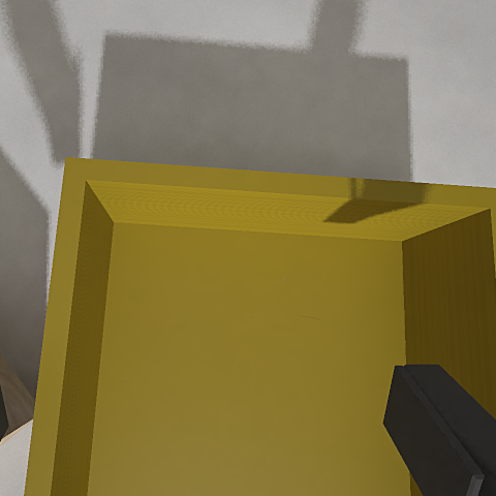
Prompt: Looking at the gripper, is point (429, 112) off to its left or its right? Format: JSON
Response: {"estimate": "right"}

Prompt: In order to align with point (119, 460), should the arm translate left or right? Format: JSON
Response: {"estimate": "left"}

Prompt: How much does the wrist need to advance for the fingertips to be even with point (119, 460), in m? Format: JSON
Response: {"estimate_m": 0.038}

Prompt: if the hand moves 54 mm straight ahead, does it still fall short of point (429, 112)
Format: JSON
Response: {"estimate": true}

